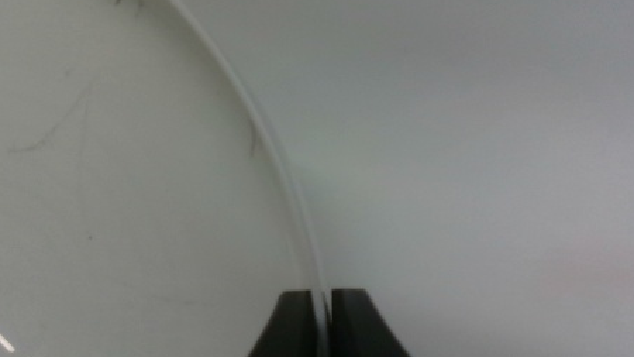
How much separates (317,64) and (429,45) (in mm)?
46

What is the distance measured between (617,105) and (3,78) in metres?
0.210

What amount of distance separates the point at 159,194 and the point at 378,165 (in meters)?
0.146

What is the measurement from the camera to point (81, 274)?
0.415 feet

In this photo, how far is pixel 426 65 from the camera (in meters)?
0.261

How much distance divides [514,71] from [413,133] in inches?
1.80

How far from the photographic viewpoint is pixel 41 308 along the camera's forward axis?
129 millimetres

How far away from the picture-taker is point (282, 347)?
0.304ft

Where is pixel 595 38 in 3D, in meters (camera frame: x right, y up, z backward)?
(0.107, 0.054, -0.249)

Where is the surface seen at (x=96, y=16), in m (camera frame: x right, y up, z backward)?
(-0.042, 0.031, -0.120)

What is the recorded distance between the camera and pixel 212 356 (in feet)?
0.412

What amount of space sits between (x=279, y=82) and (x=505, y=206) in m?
0.105

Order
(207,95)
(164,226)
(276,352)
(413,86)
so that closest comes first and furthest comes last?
(276,352) < (164,226) < (207,95) < (413,86)

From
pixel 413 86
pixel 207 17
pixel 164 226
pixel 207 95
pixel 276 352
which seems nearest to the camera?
pixel 276 352

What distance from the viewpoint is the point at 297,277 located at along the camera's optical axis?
0.259m

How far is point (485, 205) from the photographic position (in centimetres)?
24.6

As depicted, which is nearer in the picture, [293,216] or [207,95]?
[207,95]

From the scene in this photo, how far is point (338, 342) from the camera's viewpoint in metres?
0.097

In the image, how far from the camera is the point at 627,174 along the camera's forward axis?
23.7 cm

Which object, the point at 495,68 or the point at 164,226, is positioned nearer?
the point at 164,226

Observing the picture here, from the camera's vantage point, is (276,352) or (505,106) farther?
(505,106)

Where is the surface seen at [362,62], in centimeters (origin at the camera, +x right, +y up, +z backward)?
(1.9, 4.8, -26.6)
